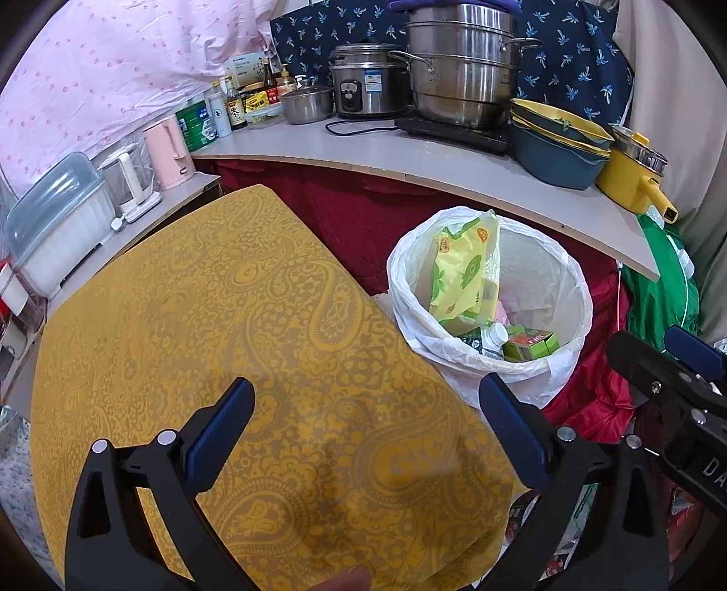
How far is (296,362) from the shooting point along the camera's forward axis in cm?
25.9

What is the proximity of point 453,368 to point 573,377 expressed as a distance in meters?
0.571

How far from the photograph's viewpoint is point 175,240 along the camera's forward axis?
0.438 m

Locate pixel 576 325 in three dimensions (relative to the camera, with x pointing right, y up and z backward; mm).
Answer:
(247, -35, -257)

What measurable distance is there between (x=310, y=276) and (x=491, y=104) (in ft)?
1.803

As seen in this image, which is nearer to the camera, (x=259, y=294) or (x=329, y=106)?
(x=259, y=294)

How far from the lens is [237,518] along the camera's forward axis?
0.159 meters

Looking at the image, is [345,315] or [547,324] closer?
[345,315]

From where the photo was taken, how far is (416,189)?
49.7 cm

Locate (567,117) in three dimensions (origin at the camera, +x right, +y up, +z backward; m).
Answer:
(0.476, 0.417, -0.425)

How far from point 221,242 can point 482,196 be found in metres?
0.428

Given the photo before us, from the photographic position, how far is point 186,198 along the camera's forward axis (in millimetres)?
645

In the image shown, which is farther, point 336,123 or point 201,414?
point 336,123

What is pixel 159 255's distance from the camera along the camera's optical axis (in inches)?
16.19

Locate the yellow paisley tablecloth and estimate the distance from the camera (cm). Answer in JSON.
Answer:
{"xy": [254, 328], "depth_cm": 28.8}

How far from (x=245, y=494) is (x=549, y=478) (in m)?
0.228

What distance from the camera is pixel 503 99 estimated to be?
46.0 cm

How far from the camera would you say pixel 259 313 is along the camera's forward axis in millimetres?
302
